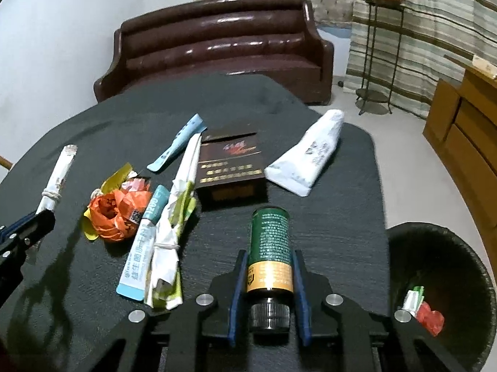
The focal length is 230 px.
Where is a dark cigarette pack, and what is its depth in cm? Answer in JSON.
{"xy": [230, 168], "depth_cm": 16.7}
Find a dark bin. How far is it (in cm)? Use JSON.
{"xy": [429, 257], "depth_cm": 27.6}
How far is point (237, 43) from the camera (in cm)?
152.7
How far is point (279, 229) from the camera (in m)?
0.115
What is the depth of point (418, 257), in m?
0.281
